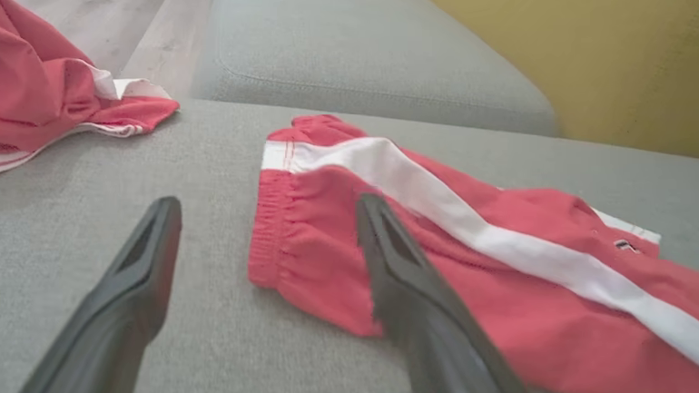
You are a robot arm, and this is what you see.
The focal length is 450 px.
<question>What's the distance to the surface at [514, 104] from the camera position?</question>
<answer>0.703 m</answer>
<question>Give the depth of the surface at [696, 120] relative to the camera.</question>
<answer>0.690 m</answer>
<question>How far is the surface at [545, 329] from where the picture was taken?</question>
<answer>0.240 m</answer>
